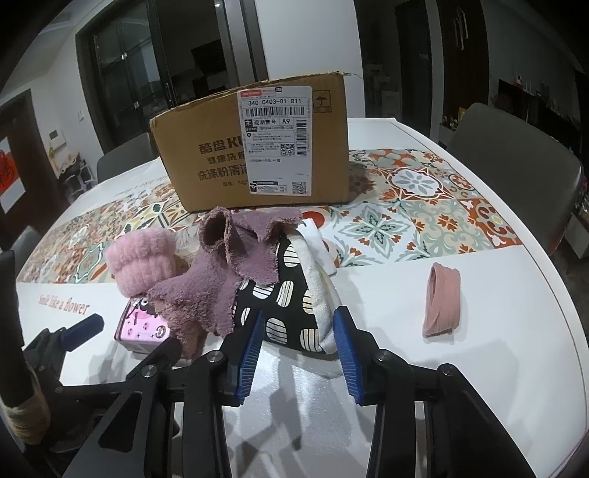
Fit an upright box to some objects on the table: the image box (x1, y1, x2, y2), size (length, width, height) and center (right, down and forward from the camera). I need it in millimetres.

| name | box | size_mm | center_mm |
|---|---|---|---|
| pink headband | [423, 263, 460, 337] | [44, 24, 34] | [103, 45, 131] |

